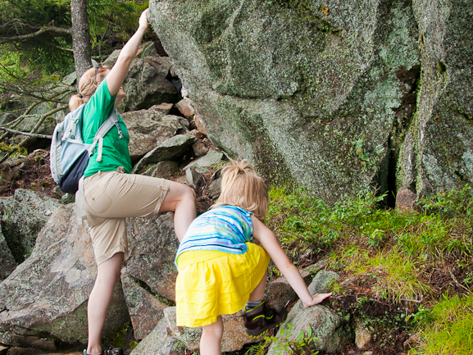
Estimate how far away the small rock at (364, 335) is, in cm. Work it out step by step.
Edges: (359, 319), (359, 348)
Actual span ≈ 23.4 cm
Span in the image = 348 - 319 = 29 px
Focal length ≈ 470 px
Depth = focal length · actual span / span in the image = 470 · 23.4 / 29 = 379.2 cm
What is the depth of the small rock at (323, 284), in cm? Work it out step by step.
Edges: (331, 270), (311, 295)
Actual span ≈ 27.8 cm
Span in the image = √((331 - 311)² + (295 - 270)²) = 32 px
Depth = focal length · actual span / span in the image = 470 · 27.8 / 32 = 408.3 cm
